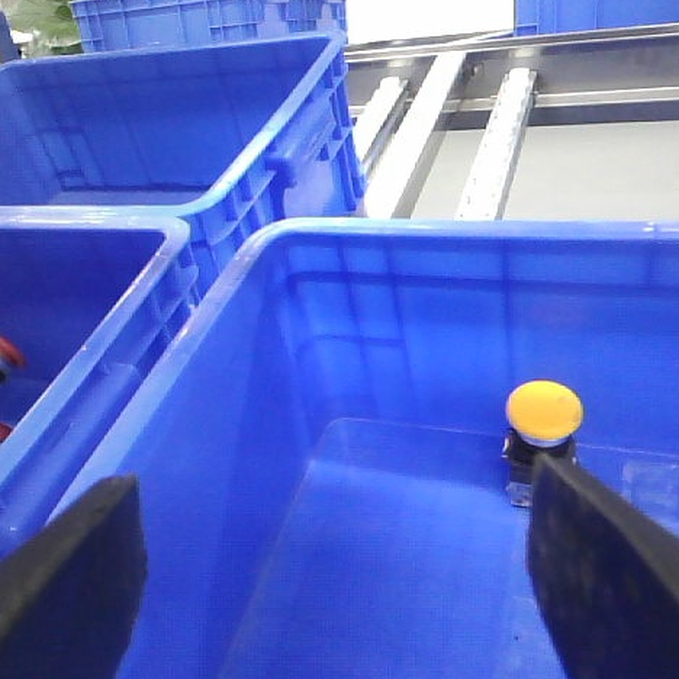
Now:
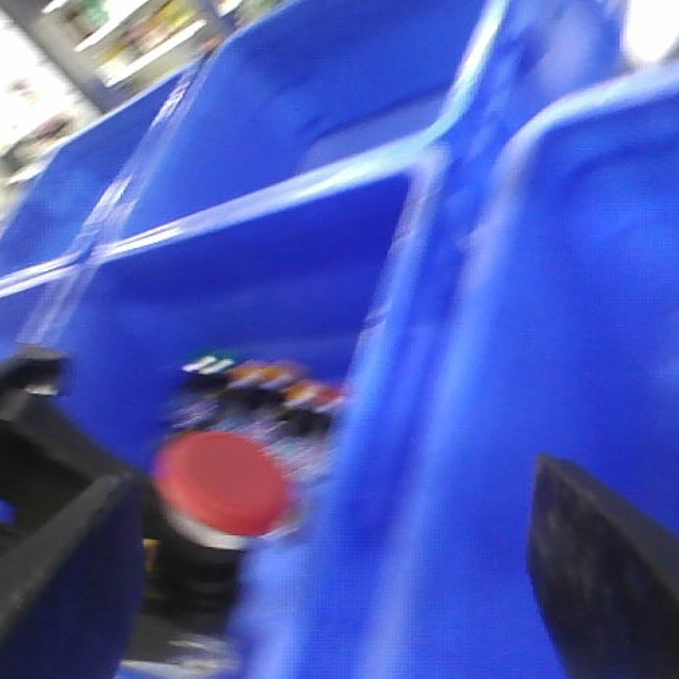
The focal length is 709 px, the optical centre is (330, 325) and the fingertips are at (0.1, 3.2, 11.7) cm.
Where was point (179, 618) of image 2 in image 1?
out of view
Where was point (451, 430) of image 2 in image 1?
[117, 462]
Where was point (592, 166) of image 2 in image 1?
[311, 276]
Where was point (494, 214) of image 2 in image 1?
[222, 285]
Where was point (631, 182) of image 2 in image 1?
[337, 299]
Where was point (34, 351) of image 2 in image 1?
out of view
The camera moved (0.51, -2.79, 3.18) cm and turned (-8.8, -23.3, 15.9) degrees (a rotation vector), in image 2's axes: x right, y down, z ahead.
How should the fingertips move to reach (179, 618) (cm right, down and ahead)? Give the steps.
Same point in image 1: out of view, so can't triangulate
Depth by eye ≈ 19.0 cm
Right of the camera = (x - centre x) · depth / focal length = (179 - 330) · 19.0 / 709 = -4.0 cm
Down from the camera = (y - centre y) · depth / focal length = (618 - 325) · 19.0 / 709 = 7.9 cm
From the fingertips = (right, down, depth) - fingertips = (-4.0, 7.9, 19.0) - (0.1, 3.2, 11.7) = (-4.1, 4.7, 7.3) cm
Between the fingers? no
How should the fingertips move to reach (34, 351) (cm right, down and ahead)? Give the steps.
Same point in image 1: out of view, so can't triangulate
Depth by eye ≈ 24.3 cm
Right of the camera = (x - centre x) · depth / focal length = (34 - 330) · 24.3 / 709 = -10.1 cm
Down from the camera = (y - centre y) · depth / focal length = (351 - 325) · 24.3 / 709 = 0.9 cm
From the fingertips = (right, down, depth) - fingertips = (-10.1, 0.9, 24.3) - (0.1, 3.2, 11.7) = (-10.2, -2.3, 12.6) cm
Between the fingers? no
